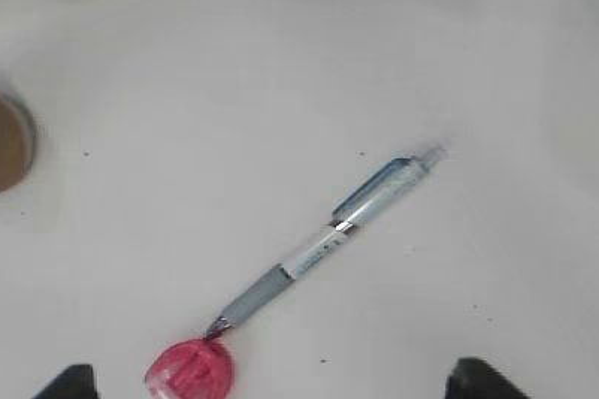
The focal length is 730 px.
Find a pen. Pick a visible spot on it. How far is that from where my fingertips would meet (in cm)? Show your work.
Where the fingertips would meet: pixel (267, 382), depth ≈ 12.1 cm
Pen: pixel (402, 174), depth ≈ 34.6 cm
Ahead = object depth - fingertip depth = 34.6 - 12.1 = 22.5 cm
Right of the fingertips ≈ 6.2 cm
Down from the fingertips ≈ -5.1 cm
Total distance = sqrt(ahead^2 + right^2 + down^2) = sqrt(22.5^2 + 6.2^2 + (-5.1)^2) = 23.9 cm
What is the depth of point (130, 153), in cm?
39.5
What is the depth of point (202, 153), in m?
0.384
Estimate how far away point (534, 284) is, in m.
0.335
